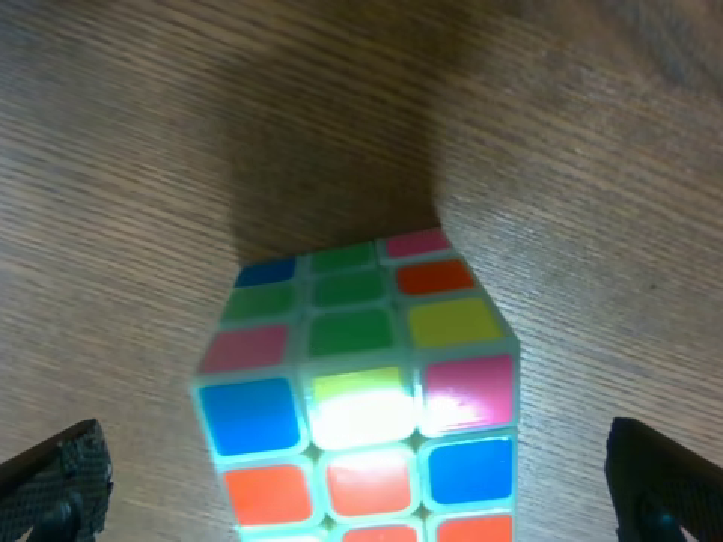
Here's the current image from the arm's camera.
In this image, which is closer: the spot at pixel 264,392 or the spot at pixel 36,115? the spot at pixel 264,392
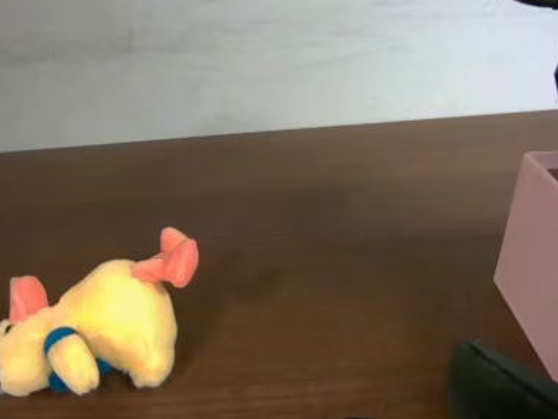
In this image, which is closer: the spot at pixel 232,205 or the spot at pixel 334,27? the spot at pixel 232,205
